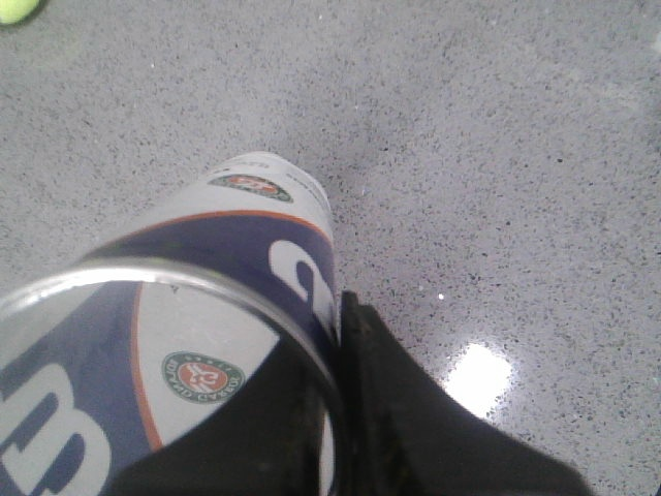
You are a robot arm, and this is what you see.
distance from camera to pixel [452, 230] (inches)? 13.5 inches
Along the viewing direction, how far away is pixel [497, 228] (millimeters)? 340 millimeters
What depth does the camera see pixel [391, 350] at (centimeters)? 9.6 centimeters
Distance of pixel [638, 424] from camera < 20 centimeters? no
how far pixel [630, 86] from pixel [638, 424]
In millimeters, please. 224 millimeters
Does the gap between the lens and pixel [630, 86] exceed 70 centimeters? no
